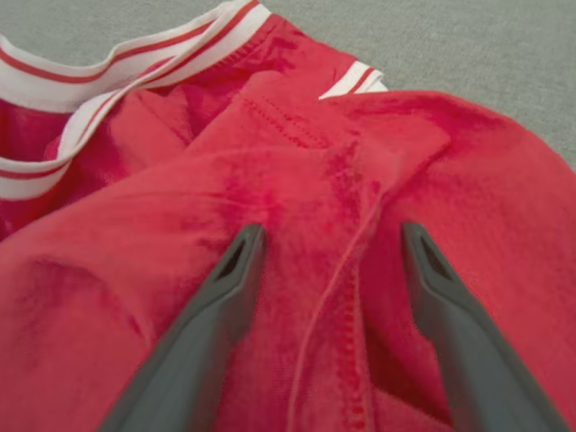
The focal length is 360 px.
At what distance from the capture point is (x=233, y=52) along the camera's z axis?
17.9cm

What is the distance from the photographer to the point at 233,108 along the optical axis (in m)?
0.138

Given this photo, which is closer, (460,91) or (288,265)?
(288,265)

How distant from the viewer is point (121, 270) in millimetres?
96

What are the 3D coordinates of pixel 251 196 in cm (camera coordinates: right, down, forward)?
(-1.1, -0.6, 11.6)

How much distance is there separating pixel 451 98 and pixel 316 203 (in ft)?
0.247

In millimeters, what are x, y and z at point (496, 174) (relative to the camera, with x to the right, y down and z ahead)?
(75, -15, 122)

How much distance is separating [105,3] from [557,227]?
0.331m

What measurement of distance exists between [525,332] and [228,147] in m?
0.112

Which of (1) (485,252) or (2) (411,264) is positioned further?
(1) (485,252)

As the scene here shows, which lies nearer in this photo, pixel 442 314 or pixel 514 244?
pixel 442 314

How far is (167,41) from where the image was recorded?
18.5 centimetres

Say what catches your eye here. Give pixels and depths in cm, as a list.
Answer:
- red cloth (505, 270): 11.0 cm

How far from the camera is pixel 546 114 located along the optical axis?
151 millimetres

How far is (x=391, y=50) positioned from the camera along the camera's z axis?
19.1cm

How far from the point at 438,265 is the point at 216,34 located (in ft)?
0.497

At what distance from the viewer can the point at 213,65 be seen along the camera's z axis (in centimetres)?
17.7

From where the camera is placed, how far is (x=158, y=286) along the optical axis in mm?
94
